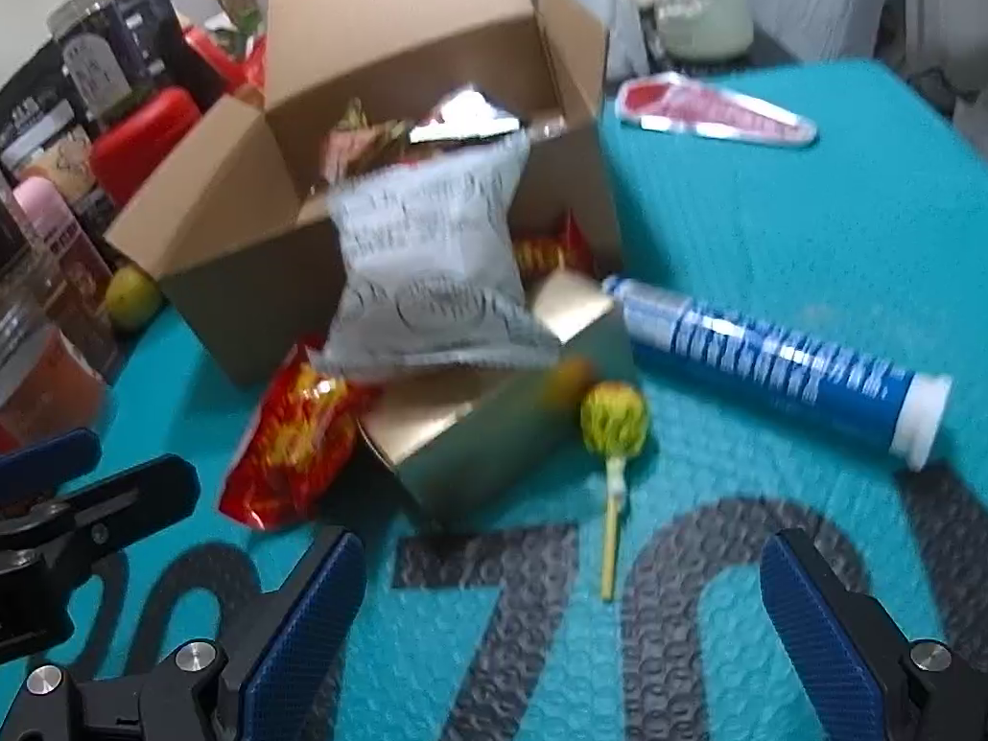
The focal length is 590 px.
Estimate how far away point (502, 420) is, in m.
0.200
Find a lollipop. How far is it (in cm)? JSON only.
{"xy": [615, 418], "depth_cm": 20.3}
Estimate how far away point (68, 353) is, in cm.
29.0
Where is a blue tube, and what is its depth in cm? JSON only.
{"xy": [871, 401], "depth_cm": 17.7}
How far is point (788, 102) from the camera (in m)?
0.373
